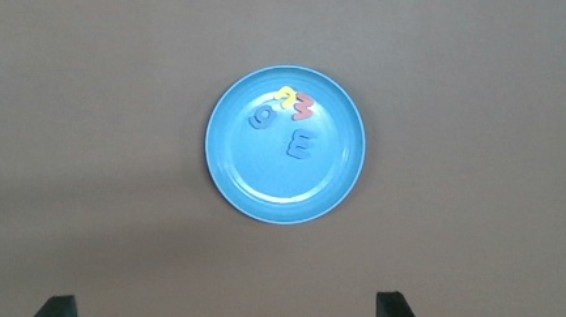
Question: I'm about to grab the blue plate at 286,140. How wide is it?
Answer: roughly 19.6 cm

